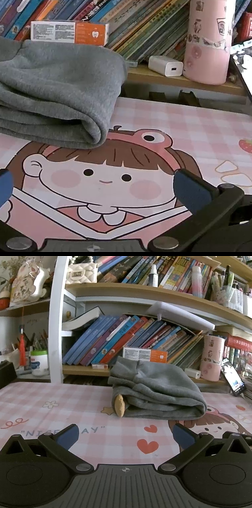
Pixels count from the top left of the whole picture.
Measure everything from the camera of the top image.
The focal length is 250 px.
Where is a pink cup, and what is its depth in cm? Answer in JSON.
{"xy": [208, 36], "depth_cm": 36.6}
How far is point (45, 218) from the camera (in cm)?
17.9
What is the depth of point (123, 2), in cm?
45.1
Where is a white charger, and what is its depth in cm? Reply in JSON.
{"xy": [165, 66], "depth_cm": 41.4}
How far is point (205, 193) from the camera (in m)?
0.09
